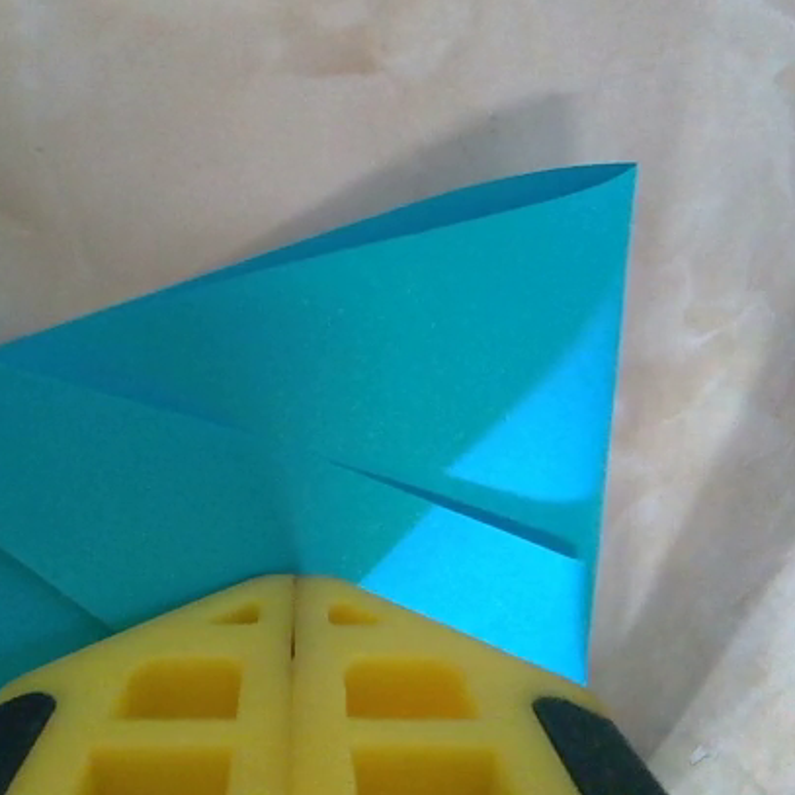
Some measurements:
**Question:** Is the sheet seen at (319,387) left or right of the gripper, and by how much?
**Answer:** right by 0.3 cm

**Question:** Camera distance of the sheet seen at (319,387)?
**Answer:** 8.7 cm

